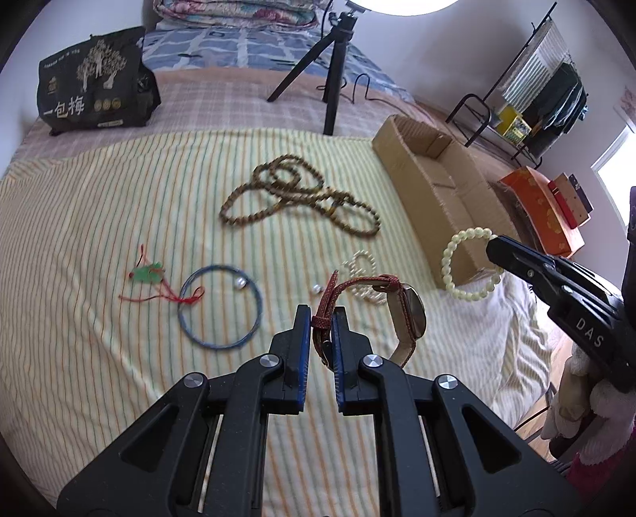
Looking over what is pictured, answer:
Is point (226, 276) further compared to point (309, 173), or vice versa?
point (309, 173)

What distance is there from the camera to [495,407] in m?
0.208

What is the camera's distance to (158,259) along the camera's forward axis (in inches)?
7.05

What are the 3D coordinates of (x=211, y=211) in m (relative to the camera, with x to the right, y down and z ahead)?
(-0.104, -0.038, 0.219)

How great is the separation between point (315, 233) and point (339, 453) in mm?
207

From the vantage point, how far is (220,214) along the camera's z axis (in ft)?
0.708

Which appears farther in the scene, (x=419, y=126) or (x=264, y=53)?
(x=264, y=53)

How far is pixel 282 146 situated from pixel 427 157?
0.276 m

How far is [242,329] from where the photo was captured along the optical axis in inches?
7.02

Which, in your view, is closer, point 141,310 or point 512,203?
point 141,310

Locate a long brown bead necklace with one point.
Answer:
(297, 195)

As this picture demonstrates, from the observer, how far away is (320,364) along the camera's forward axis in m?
0.185

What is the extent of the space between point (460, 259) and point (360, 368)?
20.2cm

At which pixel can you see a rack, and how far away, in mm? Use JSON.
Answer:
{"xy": [488, 114], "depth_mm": 1260}

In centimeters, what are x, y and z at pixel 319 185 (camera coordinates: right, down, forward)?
(0.1, -7.4, 27.5)

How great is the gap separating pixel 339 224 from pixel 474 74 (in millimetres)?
2306

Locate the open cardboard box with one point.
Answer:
(433, 187)

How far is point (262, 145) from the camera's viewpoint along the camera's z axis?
28.4cm

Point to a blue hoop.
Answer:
(220, 306)

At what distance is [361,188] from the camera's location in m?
0.301

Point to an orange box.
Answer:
[540,206]

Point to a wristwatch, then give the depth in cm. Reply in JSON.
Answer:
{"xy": [409, 310], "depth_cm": 12.0}

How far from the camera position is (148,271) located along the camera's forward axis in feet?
0.561
